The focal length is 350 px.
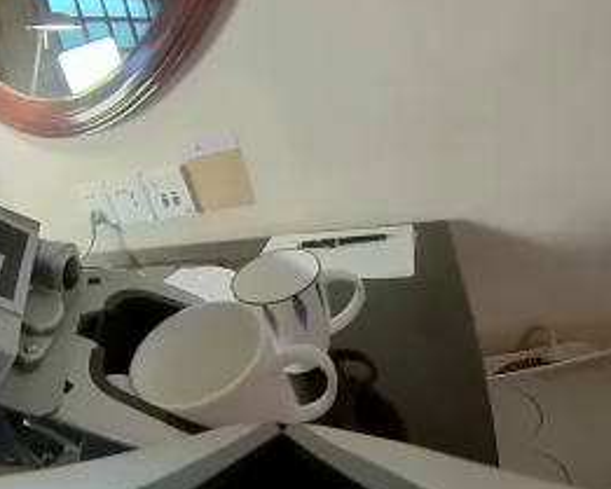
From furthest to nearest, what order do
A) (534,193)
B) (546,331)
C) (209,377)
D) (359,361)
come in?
(546,331) > (534,193) > (359,361) > (209,377)

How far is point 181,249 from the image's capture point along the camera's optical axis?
1.987ft

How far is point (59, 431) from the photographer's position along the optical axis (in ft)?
0.403

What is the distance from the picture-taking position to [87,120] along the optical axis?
51.0 cm

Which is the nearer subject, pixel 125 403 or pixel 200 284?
pixel 125 403

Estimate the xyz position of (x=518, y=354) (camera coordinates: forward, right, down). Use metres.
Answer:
(0.504, 0.338, 0.173)

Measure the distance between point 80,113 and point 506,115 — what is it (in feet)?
2.104

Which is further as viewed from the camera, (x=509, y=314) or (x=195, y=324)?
(x=509, y=314)

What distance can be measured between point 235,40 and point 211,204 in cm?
25.8

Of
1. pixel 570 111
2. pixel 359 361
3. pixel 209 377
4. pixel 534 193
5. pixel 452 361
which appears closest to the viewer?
pixel 209 377

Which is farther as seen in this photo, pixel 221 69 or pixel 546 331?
pixel 546 331

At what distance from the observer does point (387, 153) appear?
0.461 metres

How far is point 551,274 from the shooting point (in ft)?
1.591

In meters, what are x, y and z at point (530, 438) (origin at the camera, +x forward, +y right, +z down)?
(0.387, 0.295, 0.251)

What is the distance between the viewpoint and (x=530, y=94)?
37.8 centimetres

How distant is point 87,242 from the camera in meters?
0.691

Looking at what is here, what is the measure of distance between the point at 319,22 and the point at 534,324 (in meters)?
0.563

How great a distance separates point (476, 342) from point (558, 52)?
0.352 meters

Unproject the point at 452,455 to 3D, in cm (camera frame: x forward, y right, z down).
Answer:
(21.3, 10.3, 14.4)

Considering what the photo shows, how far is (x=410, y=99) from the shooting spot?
419 mm

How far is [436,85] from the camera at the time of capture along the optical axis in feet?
1.320

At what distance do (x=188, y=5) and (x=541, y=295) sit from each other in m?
0.666

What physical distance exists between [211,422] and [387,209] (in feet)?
1.327
